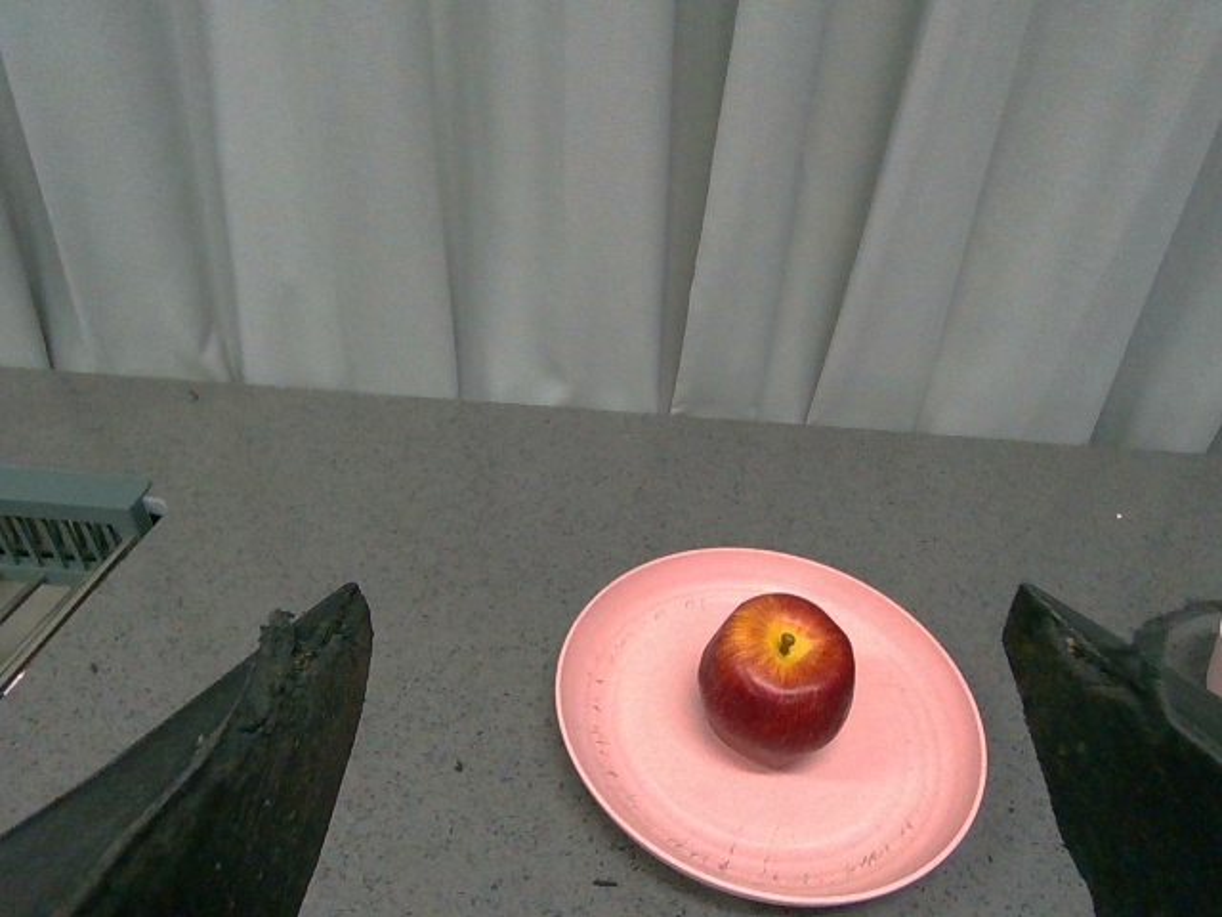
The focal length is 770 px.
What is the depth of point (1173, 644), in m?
0.50
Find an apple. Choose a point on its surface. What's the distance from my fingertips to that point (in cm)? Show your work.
Where the fingertips would meet: at (686, 608), depth ≈ 10.2 cm
Apple: at (779, 679), depth ≈ 36.7 cm
Ahead = object depth − fingertip depth = 36.7 − 10.2 = 26.5 cm
Right of the fingertips ≈ 7.2 cm
Down from the fingertips ≈ 8.2 cm
Distance = √(ahead² + right² + down²) = √(26.5² + 7.2² + 8.2²) = 28.7 cm
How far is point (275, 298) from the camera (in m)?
0.69
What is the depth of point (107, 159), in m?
0.62
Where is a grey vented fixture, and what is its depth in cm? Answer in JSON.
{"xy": [67, 528], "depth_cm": 58.4}
